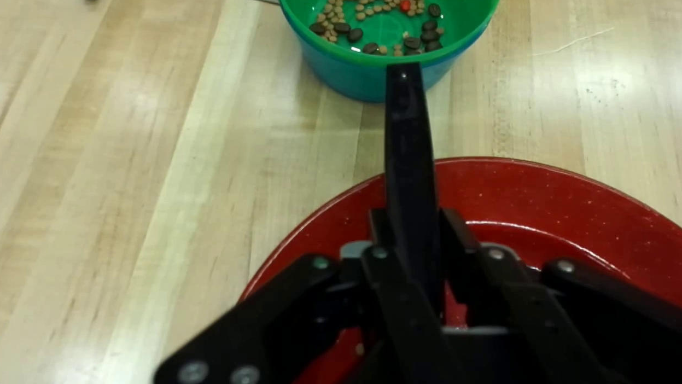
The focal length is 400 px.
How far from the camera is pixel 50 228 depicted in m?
0.22

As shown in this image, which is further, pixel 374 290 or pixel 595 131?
pixel 595 131

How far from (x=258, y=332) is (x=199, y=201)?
0.15 meters

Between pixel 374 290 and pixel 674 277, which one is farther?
pixel 674 277

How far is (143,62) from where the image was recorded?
0.864ft

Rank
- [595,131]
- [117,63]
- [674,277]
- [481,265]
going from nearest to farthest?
1. [481,265]
2. [674,277]
3. [595,131]
4. [117,63]

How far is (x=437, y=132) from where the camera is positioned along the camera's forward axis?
0.24 m

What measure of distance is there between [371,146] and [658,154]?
0.553 feet

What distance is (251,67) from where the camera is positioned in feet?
0.85

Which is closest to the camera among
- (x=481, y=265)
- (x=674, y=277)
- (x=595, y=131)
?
(x=481, y=265)

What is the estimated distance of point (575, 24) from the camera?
0.27m

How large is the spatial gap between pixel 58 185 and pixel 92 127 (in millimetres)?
40

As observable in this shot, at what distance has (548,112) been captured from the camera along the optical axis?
247 millimetres

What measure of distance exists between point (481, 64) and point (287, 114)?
0.425ft

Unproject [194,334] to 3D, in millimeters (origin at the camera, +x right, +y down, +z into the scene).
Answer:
(-73, 71, 200)

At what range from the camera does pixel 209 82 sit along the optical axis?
10.10 inches

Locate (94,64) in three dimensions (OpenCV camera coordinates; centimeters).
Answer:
(-16.0, -8.3, 26.3)

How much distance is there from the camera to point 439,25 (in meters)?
0.26

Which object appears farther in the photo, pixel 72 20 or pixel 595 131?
pixel 72 20

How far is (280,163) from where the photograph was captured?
0.23 meters

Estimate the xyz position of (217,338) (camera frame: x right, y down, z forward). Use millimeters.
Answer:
(-27, 32, 88)

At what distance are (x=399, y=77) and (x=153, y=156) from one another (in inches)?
6.02

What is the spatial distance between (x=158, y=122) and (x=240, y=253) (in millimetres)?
100
